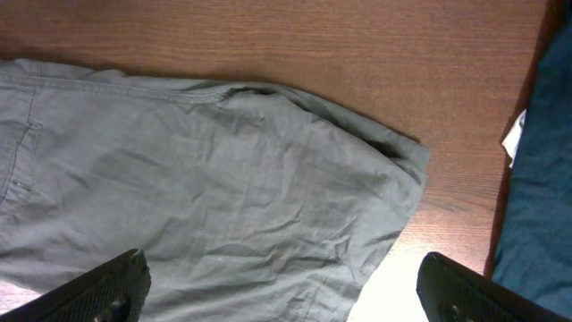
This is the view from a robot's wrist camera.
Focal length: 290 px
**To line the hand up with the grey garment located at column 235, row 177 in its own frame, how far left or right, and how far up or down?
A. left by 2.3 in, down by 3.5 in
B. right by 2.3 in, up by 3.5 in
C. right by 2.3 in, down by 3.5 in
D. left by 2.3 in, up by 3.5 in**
A

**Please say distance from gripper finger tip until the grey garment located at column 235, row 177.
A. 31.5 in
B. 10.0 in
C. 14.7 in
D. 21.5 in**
B

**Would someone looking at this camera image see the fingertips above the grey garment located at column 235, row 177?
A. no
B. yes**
A

